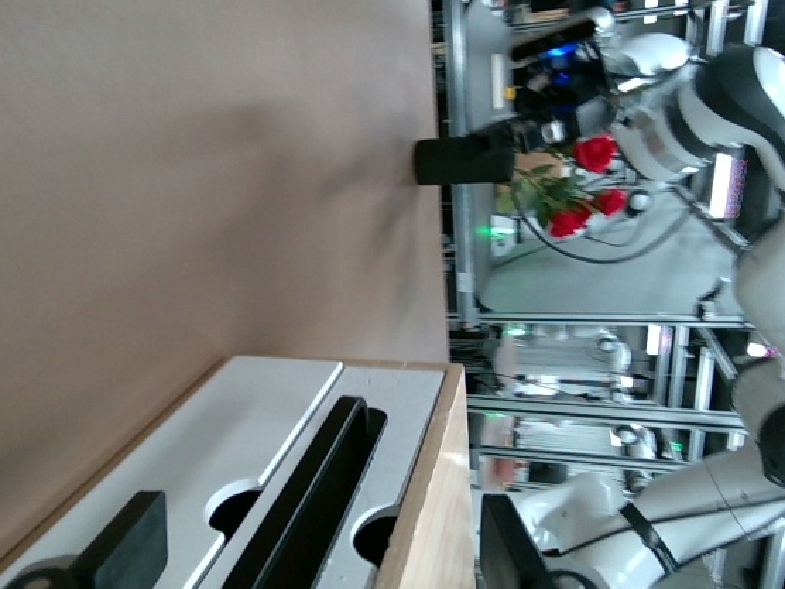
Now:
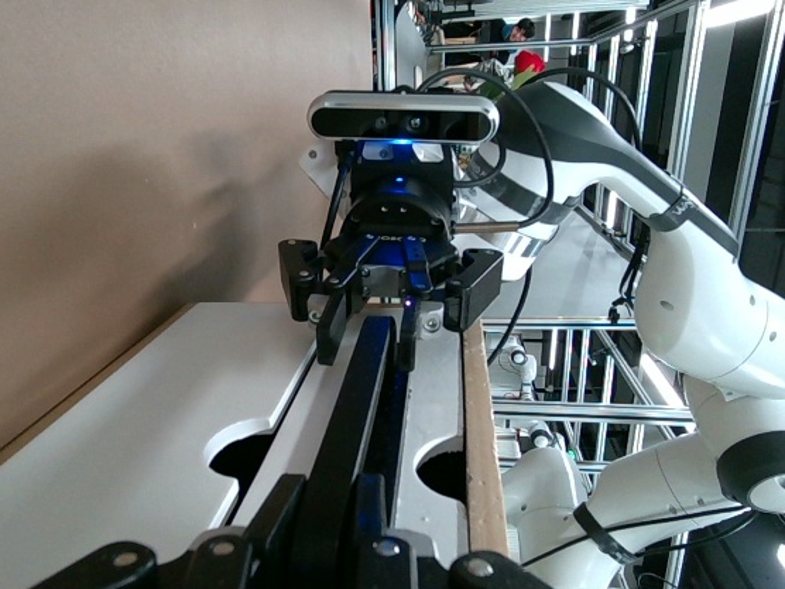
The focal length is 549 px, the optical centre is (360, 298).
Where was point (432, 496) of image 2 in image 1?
[355, 559]
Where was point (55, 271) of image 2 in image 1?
[110, 356]
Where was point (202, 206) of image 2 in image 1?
[239, 270]
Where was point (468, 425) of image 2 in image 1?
[406, 495]
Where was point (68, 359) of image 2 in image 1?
[122, 419]
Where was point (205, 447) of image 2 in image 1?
[206, 504]
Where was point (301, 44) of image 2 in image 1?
[344, 89]
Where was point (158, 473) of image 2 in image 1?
[171, 523]
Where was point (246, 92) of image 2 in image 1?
[282, 157]
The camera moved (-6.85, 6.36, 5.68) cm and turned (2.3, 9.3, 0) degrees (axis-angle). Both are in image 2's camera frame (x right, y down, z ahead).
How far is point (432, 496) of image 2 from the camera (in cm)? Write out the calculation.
In image 1: (355, 559)
Lens distortion: small
Without the rotation = (355, 559) rotated by (-2.3, -9.3, 0) degrees = (264, 591)
Parallax in x = 264 - 432 = -168 px
Pixels from centre = 264 - 360 = -96 px
Depth = (focal length * move right - pixels from centre * move ahead) / parallax = (549 * (-6.85) - (-96) * 5.68) / (-168) = (-3760.65 - (-545.28)) / (-168) = -3215.37 / (-168) = 19.1 cm
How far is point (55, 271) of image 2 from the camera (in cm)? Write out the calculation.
In image 1: (110, 356)
Lens distortion: small
Without the rotation = (110, 356) rotated by (-2.3, -9.3, 0) degrees = (-9, 385)
Parallax in y = 385 - 271 = 114 px
Pixels from centre = 385 - 298 = 87 px
Depth = (focal length * move down - pixels from centre * move ahead) / parallax = (549 * 6.36 - 87 * 5.68) / 114 = (3491.64 - 494.16) / 114 = 2997.48 / 114 = 26.3 cm
